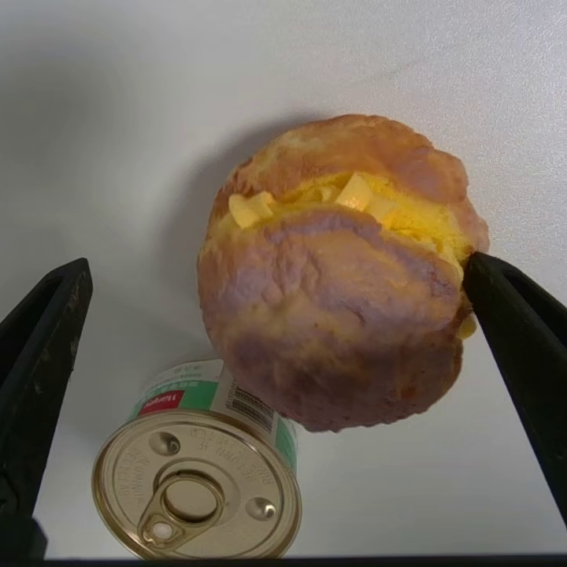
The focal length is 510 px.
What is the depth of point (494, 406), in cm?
17.4
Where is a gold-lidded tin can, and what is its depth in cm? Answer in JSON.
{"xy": [194, 483], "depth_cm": 15.8}
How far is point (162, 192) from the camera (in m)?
0.17
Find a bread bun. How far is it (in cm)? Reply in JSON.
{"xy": [348, 227], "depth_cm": 10.4}
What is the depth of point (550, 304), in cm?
9.6
